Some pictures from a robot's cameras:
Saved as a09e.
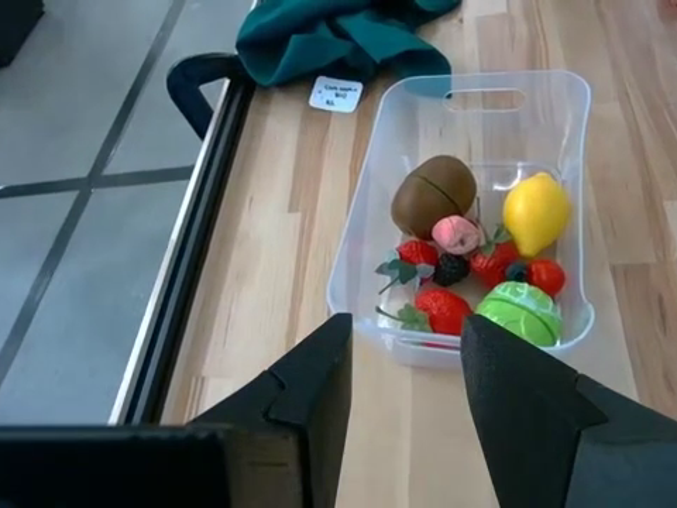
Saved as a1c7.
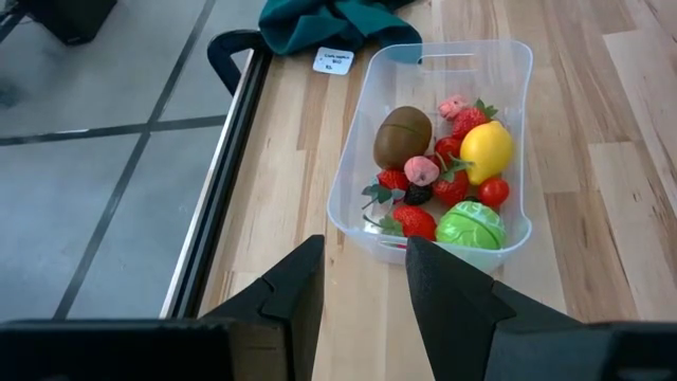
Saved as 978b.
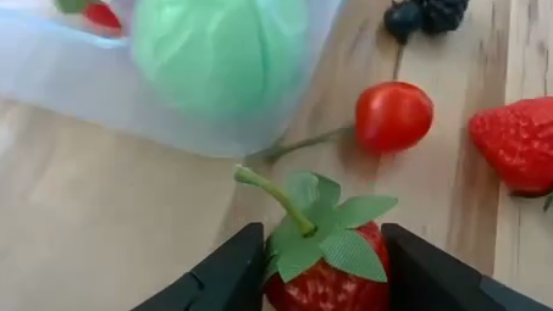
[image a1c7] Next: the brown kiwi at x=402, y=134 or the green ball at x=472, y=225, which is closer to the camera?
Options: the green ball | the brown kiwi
the green ball
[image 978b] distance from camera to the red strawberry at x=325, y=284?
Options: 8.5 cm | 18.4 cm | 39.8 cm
8.5 cm
